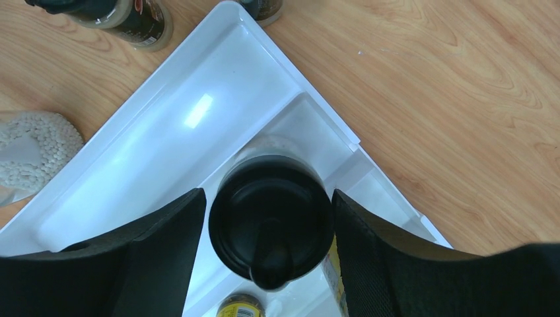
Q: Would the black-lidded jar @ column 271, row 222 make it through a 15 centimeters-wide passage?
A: yep
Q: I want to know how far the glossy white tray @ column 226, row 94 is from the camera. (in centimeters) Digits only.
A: 23.5
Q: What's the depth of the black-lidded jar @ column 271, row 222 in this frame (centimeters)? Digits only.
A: 13.0
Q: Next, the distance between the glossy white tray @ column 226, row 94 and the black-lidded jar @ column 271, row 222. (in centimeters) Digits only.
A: 13.9
